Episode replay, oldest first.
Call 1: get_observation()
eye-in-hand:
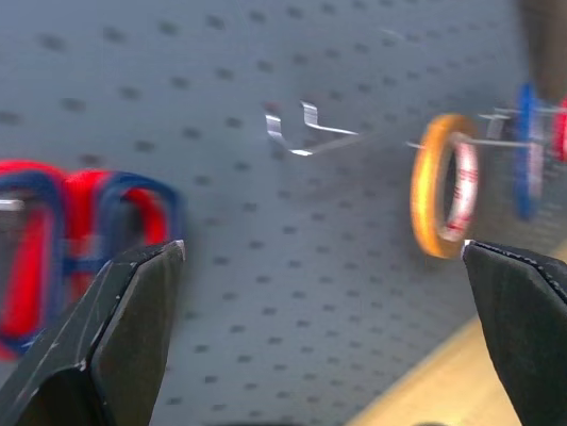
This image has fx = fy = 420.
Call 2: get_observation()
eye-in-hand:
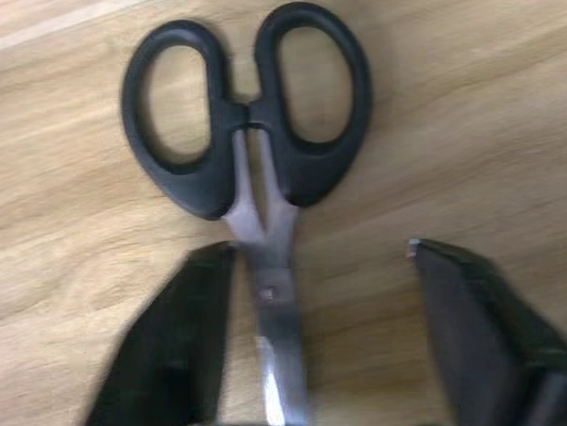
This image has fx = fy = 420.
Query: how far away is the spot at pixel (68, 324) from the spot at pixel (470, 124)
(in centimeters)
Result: 12.3
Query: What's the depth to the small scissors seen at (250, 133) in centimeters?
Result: 11.2
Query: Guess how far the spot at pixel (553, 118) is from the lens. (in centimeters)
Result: 10.8
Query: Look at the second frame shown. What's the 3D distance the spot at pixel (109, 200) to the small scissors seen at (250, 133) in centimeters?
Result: 4.4
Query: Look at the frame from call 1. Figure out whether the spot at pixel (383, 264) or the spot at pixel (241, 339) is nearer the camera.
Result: spot at pixel (241, 339)
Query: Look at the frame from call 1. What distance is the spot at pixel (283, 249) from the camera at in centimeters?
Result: 26.3
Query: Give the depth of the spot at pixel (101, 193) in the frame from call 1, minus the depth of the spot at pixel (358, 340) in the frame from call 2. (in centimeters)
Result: 7.2
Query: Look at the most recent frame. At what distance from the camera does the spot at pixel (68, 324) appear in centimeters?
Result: 11.7
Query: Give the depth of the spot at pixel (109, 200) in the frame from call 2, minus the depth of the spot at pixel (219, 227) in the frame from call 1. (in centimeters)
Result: -11.6
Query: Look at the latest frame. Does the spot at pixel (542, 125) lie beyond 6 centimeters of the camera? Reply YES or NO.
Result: YES
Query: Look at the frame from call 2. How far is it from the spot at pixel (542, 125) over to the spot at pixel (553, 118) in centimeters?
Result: 0.3
